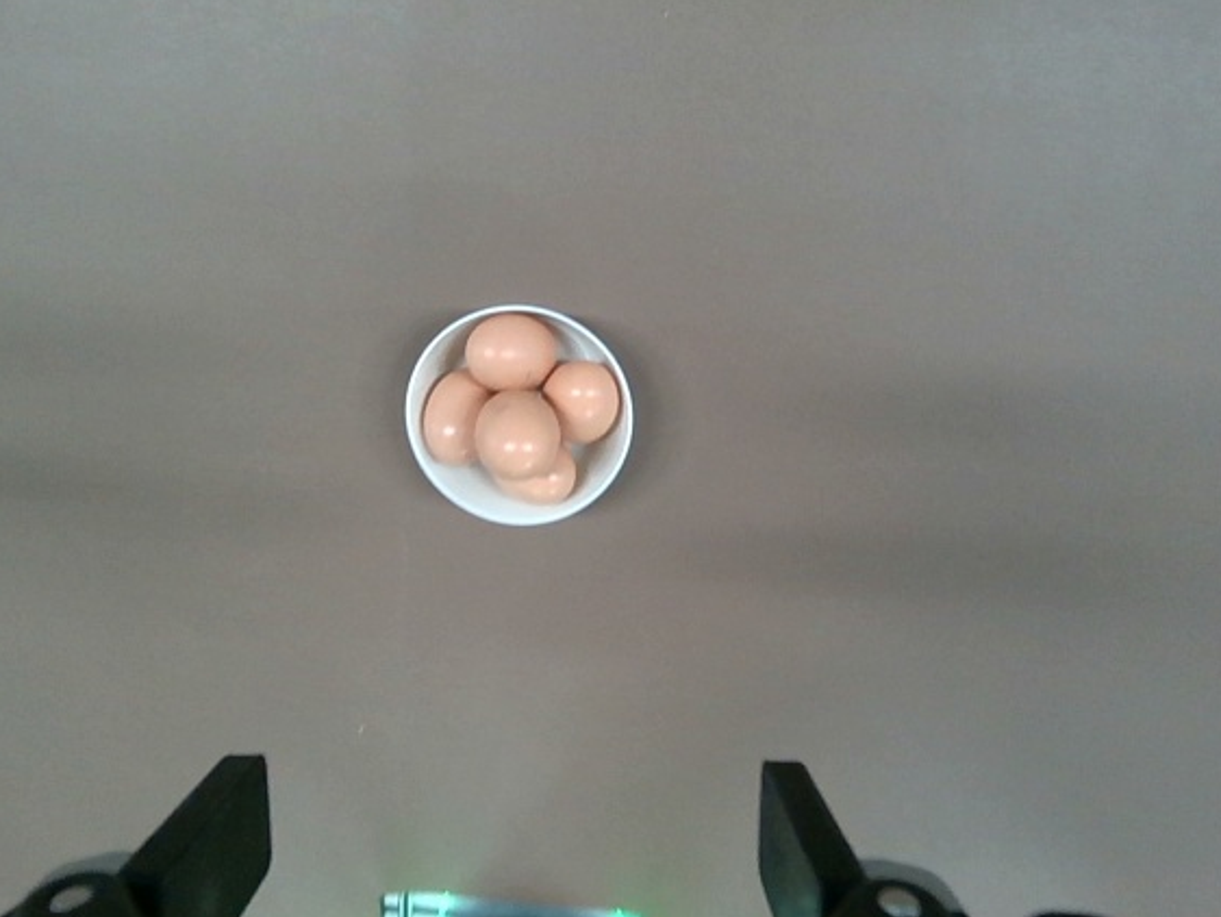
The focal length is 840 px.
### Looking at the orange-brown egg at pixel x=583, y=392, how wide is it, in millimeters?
32 mm

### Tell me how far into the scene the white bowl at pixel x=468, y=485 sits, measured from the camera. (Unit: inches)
18.1 in

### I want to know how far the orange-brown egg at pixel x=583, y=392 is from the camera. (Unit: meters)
0.431 m

